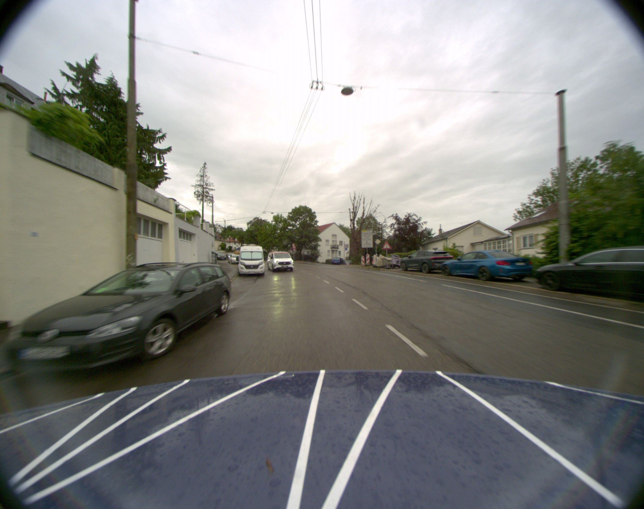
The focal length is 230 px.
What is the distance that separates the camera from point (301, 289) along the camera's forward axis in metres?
11.0

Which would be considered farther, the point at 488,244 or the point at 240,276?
the point at 488,244

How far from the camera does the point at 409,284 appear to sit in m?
11.7

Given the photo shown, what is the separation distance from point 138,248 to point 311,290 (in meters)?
7.44

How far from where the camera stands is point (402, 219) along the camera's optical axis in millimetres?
44063

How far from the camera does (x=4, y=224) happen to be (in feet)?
15.6

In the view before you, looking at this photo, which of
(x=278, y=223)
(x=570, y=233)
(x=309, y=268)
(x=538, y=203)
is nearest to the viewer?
(x=570, y=233)

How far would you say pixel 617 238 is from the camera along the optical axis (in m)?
8.44

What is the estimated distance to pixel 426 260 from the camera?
1507cm

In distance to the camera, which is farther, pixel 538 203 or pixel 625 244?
pixel 538 203

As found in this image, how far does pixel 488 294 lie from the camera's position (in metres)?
8.39

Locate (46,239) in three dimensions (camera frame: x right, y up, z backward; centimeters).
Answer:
(-676, 41, -552)

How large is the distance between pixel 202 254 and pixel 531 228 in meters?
31.0

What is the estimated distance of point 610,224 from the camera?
337 inches

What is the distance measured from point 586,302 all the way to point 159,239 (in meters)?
16.4

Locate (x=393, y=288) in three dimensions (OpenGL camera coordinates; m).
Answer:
(3.19, -1.44, -10.31)

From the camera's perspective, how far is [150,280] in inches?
179

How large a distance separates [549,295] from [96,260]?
1460 cm

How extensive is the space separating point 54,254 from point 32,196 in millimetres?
1401

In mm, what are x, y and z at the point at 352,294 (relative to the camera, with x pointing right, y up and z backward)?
(1204, -1531, -9232)

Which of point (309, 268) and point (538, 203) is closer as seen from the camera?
point (309, 268)

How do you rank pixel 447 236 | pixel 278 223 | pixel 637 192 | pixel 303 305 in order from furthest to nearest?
pixel 278 223, pixel 447 236, pixel 637 192, pixel 303 305

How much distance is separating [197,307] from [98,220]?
211 inches
